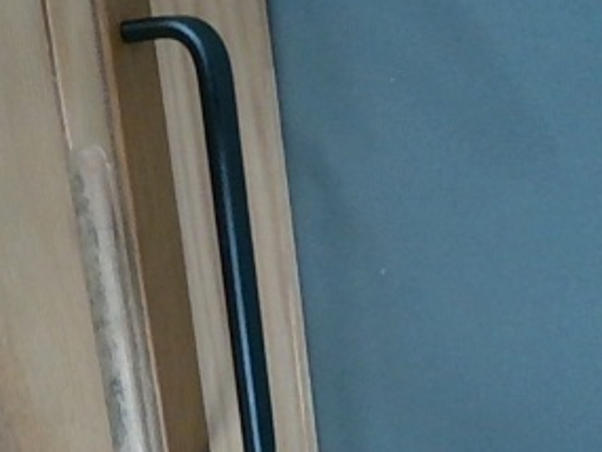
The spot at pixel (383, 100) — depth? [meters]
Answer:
0.374 m
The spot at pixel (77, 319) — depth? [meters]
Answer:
0.234 m
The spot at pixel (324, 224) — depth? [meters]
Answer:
0.400 m
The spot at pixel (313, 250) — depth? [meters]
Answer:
0.406 m
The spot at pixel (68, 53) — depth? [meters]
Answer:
0.233 m
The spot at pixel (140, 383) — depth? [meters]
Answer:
0.267 m
